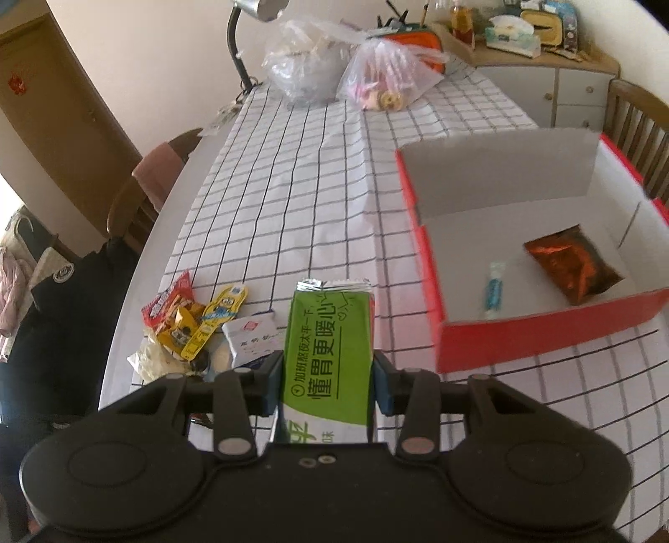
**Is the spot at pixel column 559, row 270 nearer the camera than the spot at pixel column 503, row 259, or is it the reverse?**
The nearer one is the spot at pixel column 559, row 270.

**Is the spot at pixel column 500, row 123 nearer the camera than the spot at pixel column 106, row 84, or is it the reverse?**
The nearer one is the spot at pixel column 500, row 123.

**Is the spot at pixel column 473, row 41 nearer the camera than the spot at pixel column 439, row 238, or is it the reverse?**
The nearer one is the spot at pixel column 439, row 238.

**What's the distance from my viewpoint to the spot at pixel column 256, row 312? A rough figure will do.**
Depth: 0.37 metres.

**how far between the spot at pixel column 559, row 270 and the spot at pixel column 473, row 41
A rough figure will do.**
About 0.81 metres, straight-line.

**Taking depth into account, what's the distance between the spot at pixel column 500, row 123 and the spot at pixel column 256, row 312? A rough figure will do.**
The distance is about 0.53 metres.

